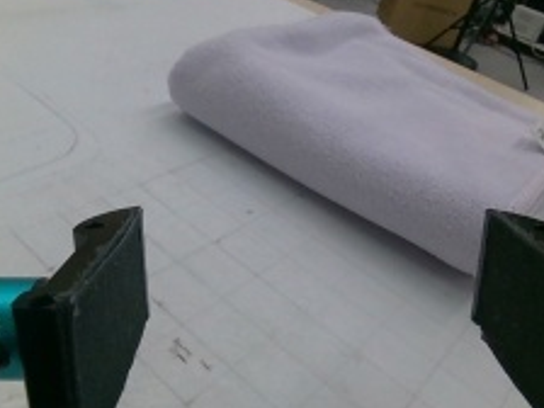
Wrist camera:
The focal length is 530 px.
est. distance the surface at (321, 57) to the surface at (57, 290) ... 26.8 cm
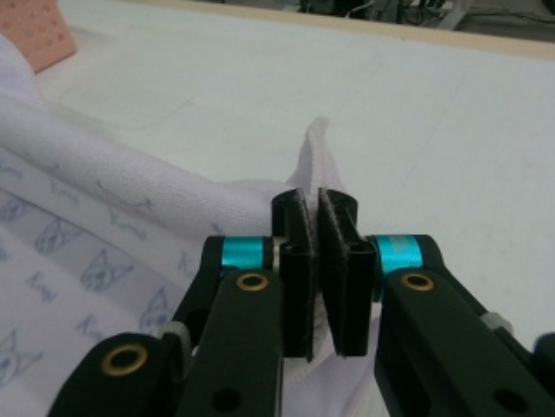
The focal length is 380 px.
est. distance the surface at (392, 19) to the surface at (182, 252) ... 170.0 cm
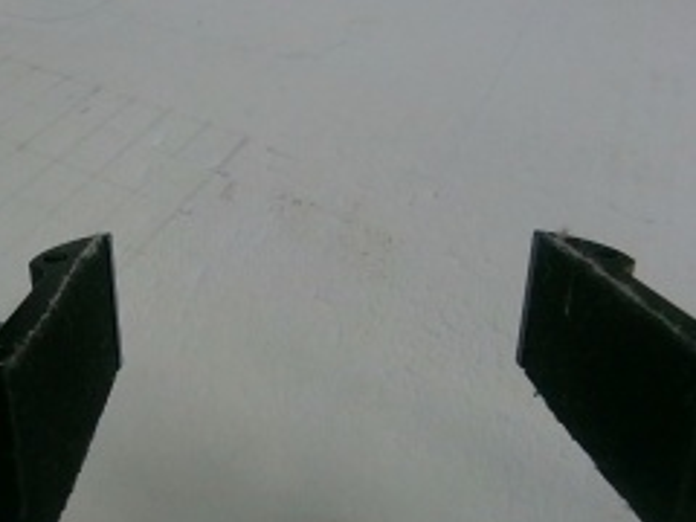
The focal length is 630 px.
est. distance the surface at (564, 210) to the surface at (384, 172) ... 6.3 cm
